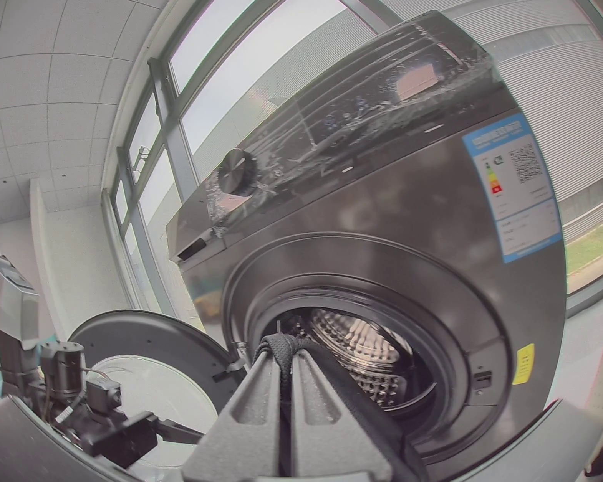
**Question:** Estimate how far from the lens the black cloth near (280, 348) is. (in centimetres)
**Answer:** 8.1cm

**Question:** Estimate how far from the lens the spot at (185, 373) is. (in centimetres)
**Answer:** 28.8cm

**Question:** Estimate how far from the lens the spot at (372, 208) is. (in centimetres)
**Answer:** 17.6cm

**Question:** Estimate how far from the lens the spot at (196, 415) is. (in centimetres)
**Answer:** 25.5cm

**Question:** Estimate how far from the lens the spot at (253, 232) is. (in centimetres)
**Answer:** 25.1cm

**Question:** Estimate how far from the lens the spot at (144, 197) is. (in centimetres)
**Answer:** 199.2cm

